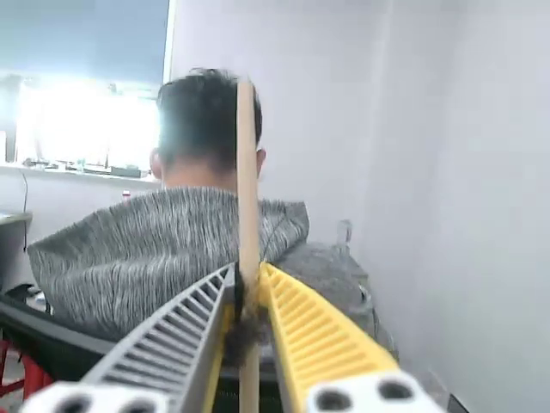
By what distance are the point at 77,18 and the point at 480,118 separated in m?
1.985

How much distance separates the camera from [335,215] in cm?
196.5

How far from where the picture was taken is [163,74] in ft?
6.806

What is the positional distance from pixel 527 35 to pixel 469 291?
0.863m

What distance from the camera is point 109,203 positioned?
216.5 cm

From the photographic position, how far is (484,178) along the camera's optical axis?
1.372 meters

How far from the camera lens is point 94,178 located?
2160mm

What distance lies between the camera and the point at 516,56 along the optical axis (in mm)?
1281

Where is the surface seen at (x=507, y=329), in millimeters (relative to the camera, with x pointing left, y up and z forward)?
(-724, -383, 1172)

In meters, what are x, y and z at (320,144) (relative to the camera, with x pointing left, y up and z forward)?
(-0.277, 0.285, 1.953)

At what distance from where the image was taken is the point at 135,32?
2.061 metres

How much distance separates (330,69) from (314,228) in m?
0.796

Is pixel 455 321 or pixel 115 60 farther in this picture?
pixel 115 60

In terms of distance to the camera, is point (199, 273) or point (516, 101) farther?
point (516, 101)

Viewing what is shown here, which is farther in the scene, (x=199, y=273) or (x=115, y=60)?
(x=115, y=60)

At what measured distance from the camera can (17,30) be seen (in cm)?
204.9

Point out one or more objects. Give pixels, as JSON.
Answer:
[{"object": "single wooden chopstick", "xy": [247, 172]}]

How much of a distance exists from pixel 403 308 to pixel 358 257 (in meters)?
0.326
